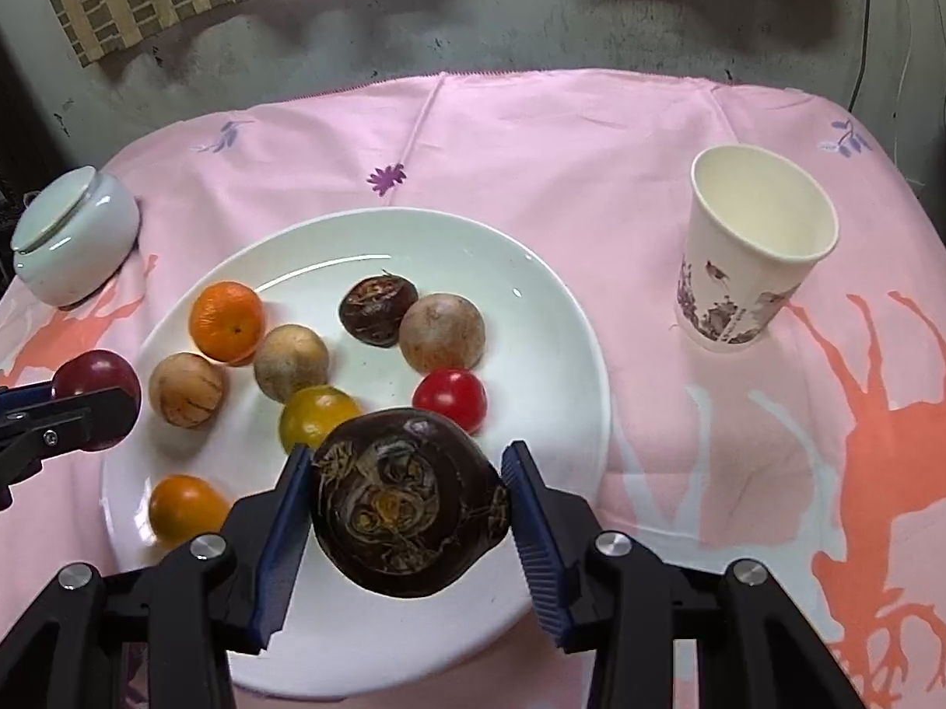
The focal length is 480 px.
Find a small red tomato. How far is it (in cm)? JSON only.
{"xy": [451, 392], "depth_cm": 19.8}
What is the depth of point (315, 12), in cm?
76.0
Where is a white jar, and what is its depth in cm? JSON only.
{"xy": [75, 234], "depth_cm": 32.8}
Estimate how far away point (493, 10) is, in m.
0.706
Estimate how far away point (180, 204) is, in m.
0.392
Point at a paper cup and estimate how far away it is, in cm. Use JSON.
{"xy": [762, 224], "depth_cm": 18.3}
